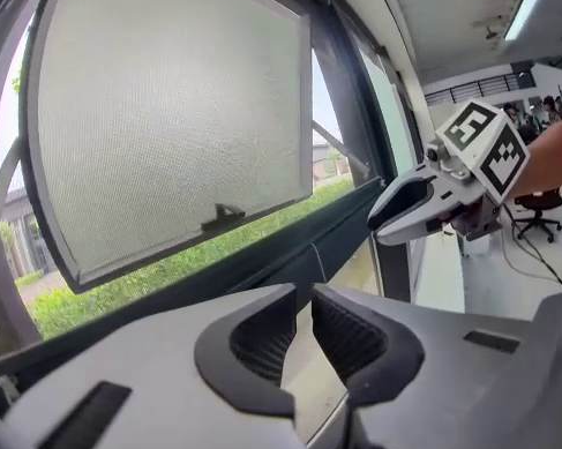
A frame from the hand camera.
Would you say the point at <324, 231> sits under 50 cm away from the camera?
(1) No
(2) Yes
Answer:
(2) Yes
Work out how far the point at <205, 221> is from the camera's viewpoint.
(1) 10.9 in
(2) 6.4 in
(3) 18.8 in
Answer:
(3) 18.8 in
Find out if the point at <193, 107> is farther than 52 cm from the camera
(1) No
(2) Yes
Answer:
(1) No
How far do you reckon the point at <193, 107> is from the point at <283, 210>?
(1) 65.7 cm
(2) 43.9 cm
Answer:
(2) 43.9 cm
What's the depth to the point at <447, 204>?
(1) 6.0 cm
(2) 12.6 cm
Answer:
(2) 12.6 cm
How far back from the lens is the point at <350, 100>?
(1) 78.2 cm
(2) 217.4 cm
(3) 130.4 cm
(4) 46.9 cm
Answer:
(4) 46.9 cm
